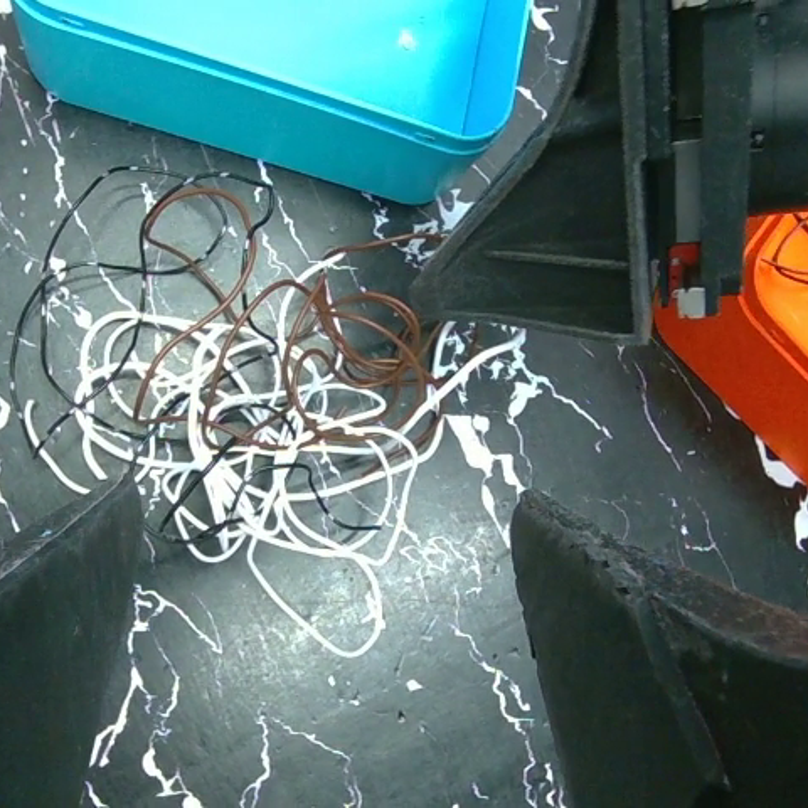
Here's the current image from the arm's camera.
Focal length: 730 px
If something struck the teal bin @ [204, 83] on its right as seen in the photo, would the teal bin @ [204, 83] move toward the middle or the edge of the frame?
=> The edge
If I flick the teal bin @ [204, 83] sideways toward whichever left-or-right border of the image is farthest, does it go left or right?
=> Right
